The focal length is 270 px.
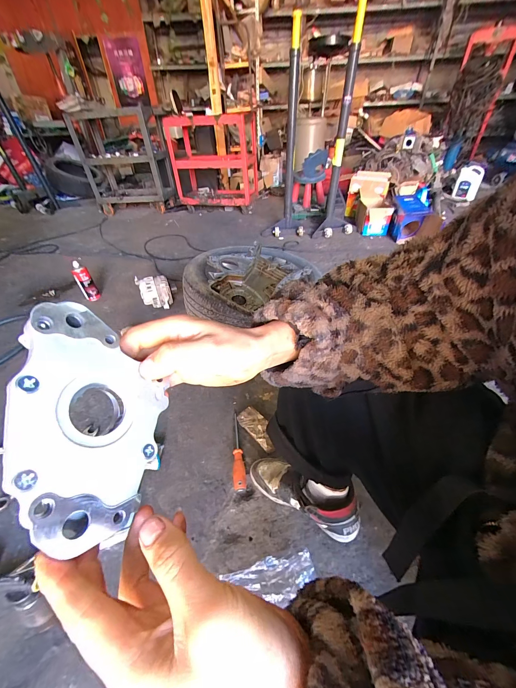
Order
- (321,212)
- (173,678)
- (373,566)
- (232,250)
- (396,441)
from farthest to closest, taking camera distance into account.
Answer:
(321,212) → (232,250) → (373,566) → (396,441) → (173,678)

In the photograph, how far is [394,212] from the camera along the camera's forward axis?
2.042 m

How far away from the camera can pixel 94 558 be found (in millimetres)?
177

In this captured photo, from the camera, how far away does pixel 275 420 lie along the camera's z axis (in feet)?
1.992

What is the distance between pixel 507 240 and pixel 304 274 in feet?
3.101

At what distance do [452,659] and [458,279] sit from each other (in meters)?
0.279

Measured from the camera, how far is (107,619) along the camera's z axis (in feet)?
0.463

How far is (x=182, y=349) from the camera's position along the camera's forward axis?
22.1cm

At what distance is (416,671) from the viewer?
12.5cm

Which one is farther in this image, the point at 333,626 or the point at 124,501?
the point at 124,501

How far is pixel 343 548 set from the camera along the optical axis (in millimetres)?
616

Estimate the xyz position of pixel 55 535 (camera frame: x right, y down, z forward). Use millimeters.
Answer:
(-116, 110, 156)

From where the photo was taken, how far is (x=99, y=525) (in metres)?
0.174

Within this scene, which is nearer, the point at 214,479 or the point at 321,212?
the point at 214,479

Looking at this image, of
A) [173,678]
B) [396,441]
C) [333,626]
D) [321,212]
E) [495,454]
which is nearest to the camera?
[173,678]

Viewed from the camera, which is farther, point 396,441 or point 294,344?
point 396,441

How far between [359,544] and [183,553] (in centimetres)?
63.9

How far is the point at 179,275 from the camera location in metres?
1.589

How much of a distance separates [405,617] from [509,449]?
0.203m

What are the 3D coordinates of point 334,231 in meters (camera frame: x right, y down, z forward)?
(0.656, -0.968, 2.310)

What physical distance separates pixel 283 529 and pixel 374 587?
0.207 m

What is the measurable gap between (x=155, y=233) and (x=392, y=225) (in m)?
1.998

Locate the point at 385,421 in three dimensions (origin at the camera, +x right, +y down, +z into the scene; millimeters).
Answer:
(224, 135, 479)
